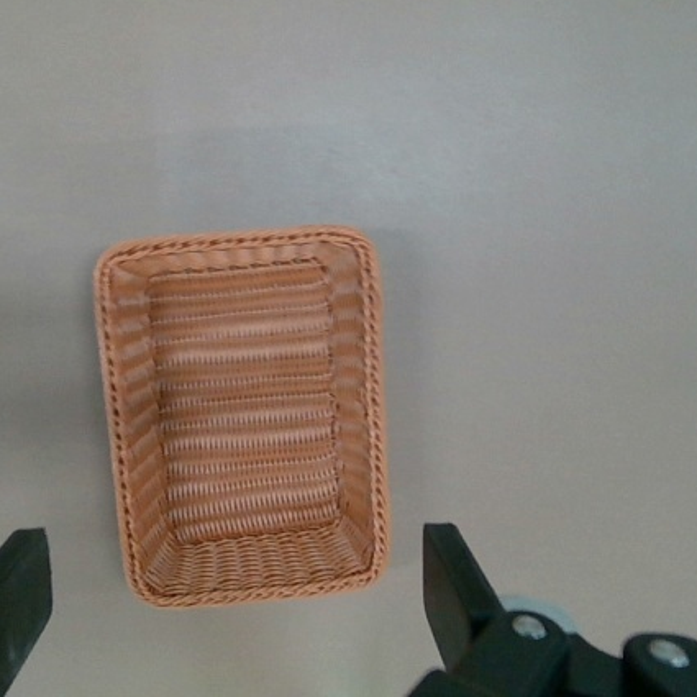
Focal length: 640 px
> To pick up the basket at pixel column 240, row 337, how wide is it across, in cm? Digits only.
23.9
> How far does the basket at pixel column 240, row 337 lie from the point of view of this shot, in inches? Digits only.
23.6
